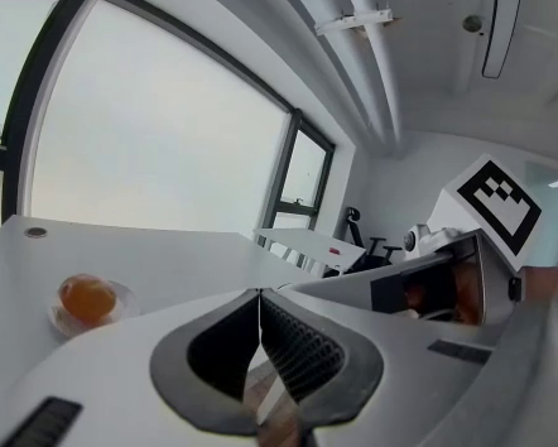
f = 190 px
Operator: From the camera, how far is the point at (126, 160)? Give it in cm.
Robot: 71.9 cm.
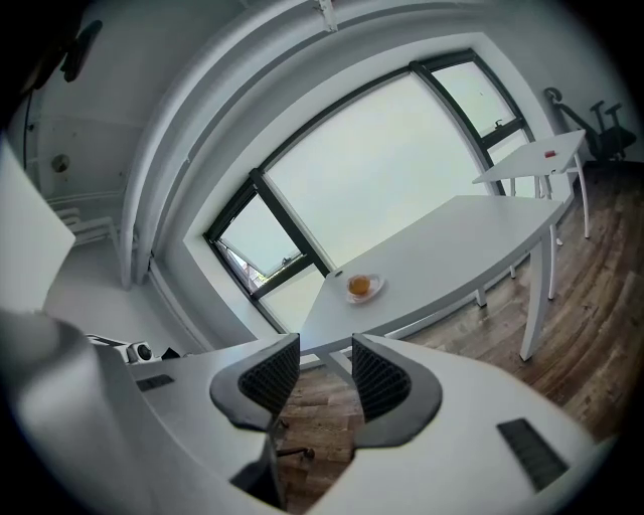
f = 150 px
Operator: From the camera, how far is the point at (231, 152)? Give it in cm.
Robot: 82.2 cm.
